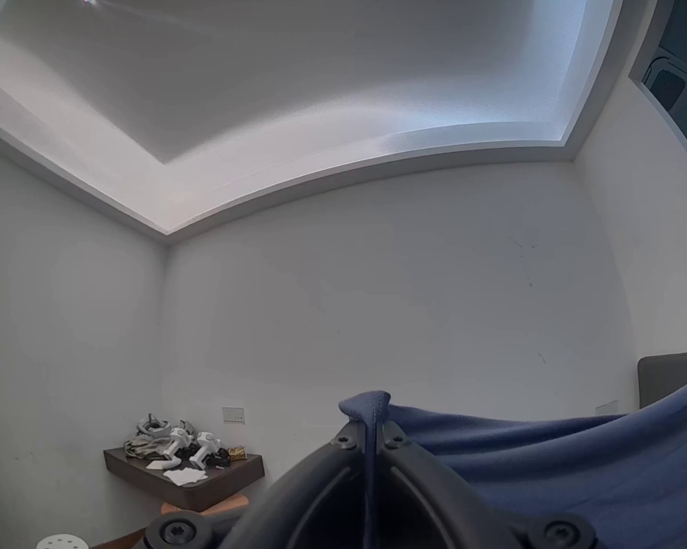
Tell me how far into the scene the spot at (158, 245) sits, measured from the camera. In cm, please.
205.2 centimeters.
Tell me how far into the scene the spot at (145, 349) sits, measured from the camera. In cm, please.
169.2 centimeters.
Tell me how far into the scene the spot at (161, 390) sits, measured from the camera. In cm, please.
171.1 centimeters.
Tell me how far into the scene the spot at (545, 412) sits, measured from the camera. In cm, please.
102.7 centimeters.
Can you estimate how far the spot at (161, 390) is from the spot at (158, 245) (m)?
1.213 meters.
